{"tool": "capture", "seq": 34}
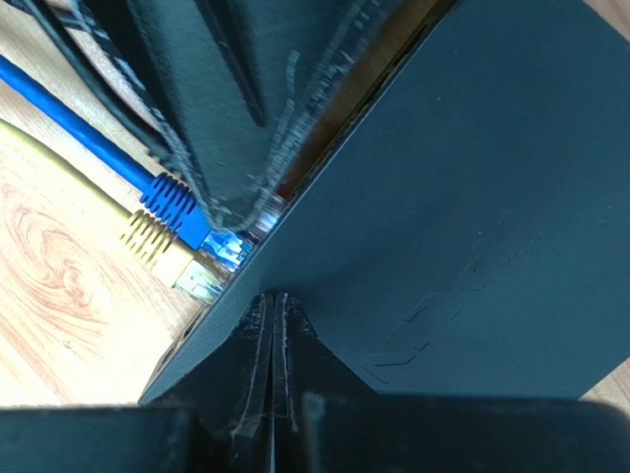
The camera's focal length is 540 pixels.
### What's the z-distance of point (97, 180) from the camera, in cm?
about 17.9 cm

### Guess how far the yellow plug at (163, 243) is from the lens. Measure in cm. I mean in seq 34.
about 15.2 cm

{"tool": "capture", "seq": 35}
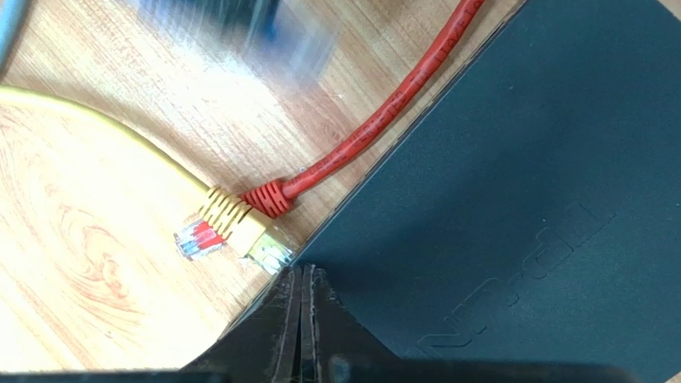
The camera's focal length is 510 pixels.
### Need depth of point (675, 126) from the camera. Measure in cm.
about 12.9 cm

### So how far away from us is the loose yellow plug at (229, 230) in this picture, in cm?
about 16.6 cm

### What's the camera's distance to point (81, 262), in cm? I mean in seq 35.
about 19.0 cm

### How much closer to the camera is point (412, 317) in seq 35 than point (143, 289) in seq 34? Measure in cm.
4.2 cm

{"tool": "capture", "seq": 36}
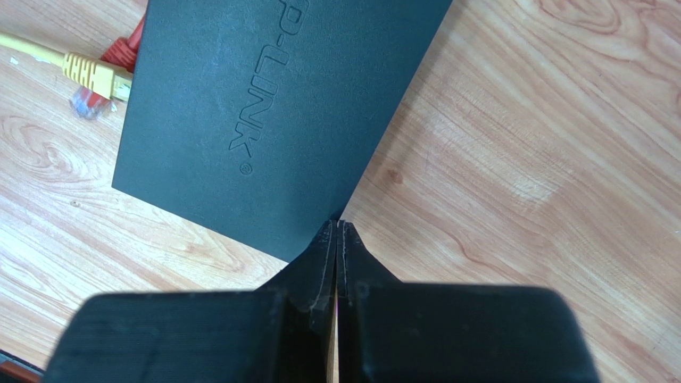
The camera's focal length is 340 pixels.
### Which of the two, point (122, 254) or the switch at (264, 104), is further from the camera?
point (122, 254)

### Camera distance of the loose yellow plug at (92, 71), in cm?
about 14.7 cm

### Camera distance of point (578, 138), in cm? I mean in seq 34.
about 13.5 cm

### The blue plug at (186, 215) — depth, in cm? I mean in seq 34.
about 15.0 cm

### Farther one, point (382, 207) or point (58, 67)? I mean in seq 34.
point (58, 67)

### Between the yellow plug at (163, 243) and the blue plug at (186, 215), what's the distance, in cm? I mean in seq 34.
about 1.1 cm

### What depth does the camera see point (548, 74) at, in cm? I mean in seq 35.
about 12.9 cm

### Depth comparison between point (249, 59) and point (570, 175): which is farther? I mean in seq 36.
point (570, 175)

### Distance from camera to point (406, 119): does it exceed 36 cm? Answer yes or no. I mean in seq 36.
no

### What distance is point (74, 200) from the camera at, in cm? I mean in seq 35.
about 18.4 cm

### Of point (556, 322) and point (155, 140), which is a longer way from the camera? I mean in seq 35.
point (155, 140)

